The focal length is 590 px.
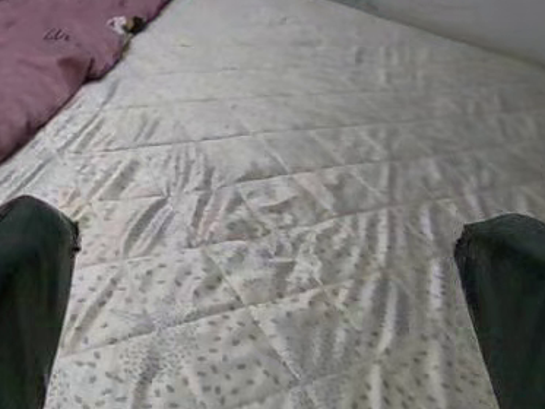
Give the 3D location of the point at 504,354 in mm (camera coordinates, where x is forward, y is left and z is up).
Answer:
(92, -34, -22)

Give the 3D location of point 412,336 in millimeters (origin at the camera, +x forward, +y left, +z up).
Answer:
(643, -146, -140)

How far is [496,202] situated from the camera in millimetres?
913

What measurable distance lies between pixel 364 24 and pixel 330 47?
20.7 cm

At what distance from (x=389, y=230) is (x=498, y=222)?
0.69 metres

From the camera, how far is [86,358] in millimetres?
511

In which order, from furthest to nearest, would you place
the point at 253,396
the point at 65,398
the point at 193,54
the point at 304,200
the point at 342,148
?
the point at 193,54 > the point at 342,148 > the point at 304,200 > the point at 253,396 > the point at 65,398

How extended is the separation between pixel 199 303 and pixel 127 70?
0.48 meters

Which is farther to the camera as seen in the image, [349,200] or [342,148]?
[342,148]

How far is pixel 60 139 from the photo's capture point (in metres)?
0.74

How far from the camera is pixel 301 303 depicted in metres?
0.64

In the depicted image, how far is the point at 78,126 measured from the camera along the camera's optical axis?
30.56 inches

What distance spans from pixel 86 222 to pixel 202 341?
0.630ft

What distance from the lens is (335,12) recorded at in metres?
1.40

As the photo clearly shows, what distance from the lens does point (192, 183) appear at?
0.75 meters

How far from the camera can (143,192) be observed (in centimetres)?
70.7

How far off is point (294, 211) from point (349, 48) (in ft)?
1.98

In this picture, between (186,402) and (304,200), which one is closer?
(186,402)

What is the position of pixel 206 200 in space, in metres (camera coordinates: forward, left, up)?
(0.725, 0.081, 0.004)

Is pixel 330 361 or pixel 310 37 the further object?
pixel 310 37

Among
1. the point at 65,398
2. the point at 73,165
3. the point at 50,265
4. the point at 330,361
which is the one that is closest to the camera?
the point at 50,265

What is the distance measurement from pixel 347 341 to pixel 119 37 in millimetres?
632

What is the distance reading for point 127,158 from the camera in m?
0.75
